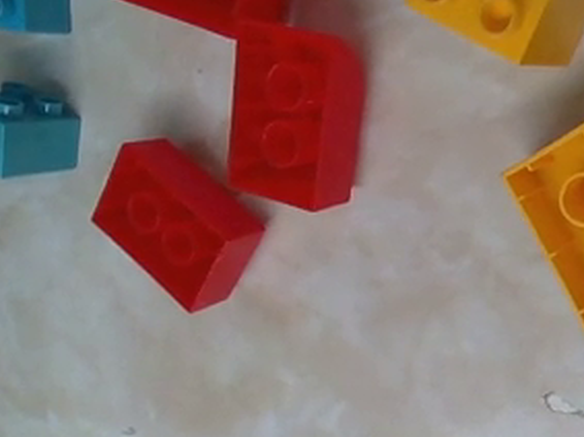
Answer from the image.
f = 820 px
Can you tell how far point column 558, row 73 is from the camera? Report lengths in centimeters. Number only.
21.1
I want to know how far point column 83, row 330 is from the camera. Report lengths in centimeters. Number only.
33.5
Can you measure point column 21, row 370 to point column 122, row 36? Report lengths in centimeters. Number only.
15.3
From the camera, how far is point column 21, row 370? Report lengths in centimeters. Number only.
36.1
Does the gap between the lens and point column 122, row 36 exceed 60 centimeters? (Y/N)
N
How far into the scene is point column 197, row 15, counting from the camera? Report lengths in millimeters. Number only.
246
